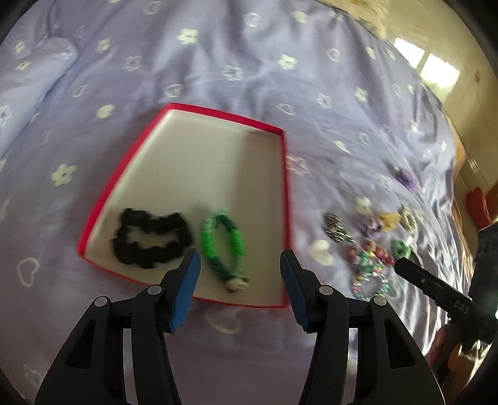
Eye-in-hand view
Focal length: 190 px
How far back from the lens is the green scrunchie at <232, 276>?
179 millimeters
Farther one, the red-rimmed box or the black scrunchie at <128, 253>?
The red-rimmed box
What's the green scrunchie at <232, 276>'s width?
40 millimeters
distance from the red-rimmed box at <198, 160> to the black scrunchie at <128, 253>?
161 millimeters
